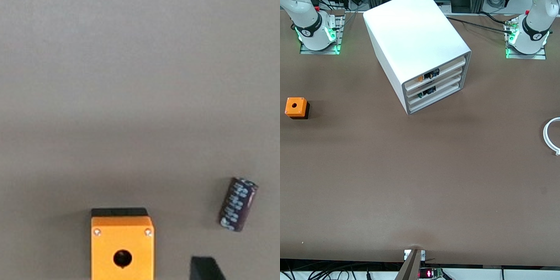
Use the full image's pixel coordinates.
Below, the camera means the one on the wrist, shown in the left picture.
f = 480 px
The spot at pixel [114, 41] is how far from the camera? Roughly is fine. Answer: Roughly 58 cm from the viewpoint.
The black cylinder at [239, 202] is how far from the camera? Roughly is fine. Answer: Roughly 61 cm from the viewpoint.
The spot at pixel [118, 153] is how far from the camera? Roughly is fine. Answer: Roughly 61 cm from the viewpoint.
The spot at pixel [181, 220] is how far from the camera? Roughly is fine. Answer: Roughly 63 cm from the viewpoint.
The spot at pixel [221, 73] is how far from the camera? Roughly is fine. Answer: Roughly 60 cm from the viewpoint.
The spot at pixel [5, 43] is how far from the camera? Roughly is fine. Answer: Roughly 56 cm from the viewpoint.
